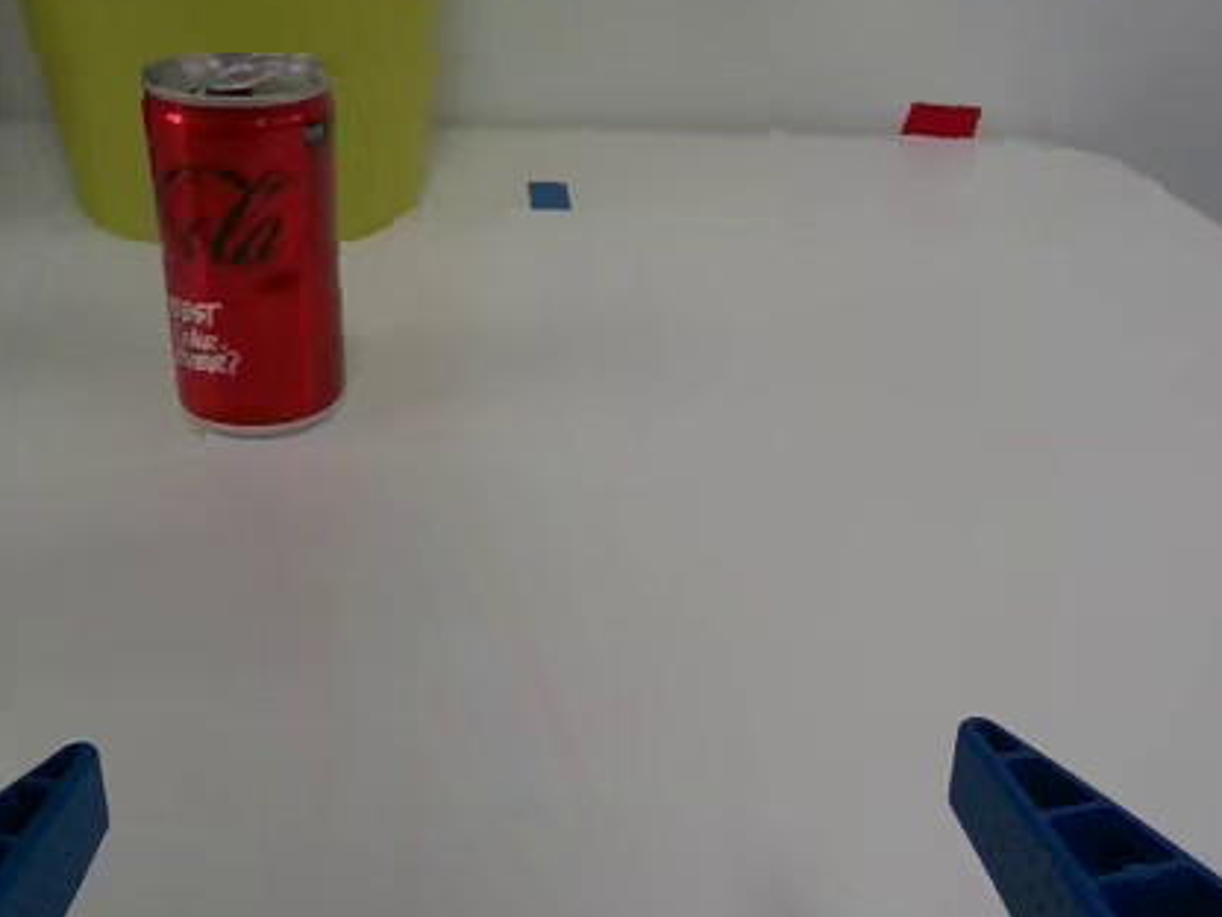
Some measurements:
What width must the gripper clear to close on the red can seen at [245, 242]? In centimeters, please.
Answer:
4.9 cm
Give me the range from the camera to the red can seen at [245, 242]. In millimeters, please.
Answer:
318 mm
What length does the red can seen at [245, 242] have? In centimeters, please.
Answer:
10.9 cm
